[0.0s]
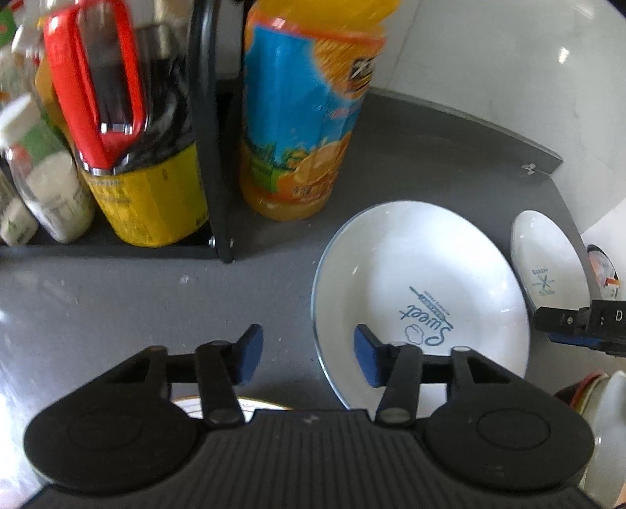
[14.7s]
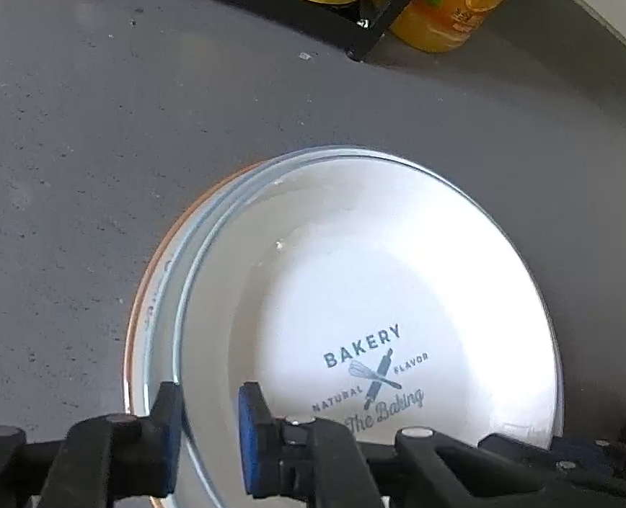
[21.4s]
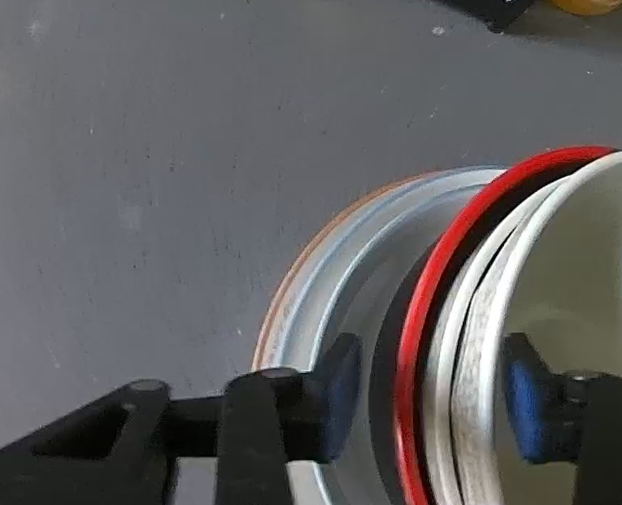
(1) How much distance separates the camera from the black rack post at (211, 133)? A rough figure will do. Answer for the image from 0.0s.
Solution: About 117 millimeters
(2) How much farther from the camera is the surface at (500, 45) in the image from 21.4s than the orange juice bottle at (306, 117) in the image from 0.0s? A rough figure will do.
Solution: 162 millimeters
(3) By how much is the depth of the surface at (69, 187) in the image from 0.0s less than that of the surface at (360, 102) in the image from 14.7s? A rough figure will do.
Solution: 148 millimeters
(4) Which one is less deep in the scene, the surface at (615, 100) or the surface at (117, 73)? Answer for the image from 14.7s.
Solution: The surface at (117, 73)
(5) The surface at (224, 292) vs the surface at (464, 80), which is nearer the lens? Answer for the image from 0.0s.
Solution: The surface at (224, 292)
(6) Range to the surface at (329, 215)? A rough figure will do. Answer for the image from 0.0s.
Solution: About 262 millimeters
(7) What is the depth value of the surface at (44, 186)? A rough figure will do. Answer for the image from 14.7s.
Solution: About 213 millimeters
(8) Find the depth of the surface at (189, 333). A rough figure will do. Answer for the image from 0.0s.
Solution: About 199 millimeters
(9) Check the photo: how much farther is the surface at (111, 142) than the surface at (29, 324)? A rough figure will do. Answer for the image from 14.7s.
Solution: About 44 millimeters
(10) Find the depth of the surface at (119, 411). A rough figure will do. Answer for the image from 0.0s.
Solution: About 51 millimeters
